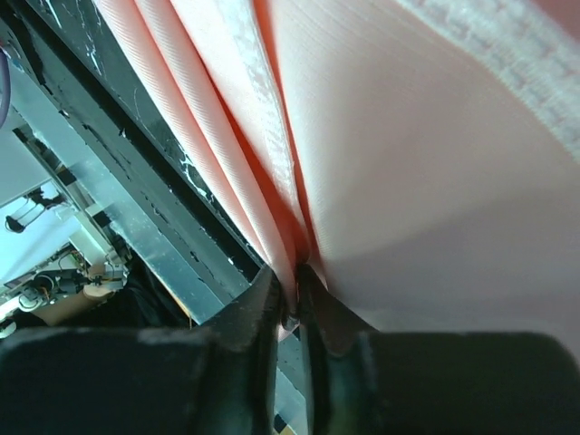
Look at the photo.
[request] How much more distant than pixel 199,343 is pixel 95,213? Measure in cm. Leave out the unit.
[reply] 68.3
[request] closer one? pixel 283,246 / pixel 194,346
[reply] pixel 194,346
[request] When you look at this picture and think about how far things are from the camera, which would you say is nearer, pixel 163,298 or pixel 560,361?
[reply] pixel 560,361
